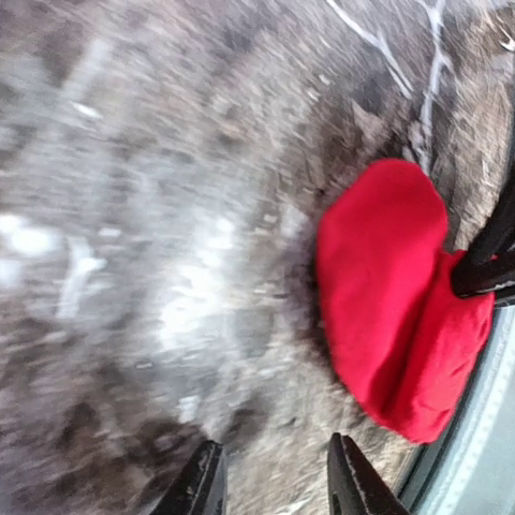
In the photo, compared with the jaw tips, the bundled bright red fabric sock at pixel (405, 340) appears higher.
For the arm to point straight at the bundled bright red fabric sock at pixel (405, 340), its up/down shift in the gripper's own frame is 3 millimeters up.
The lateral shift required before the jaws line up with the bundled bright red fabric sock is 49 millimeters right.
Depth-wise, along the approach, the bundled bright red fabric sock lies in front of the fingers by 45 millimeters.
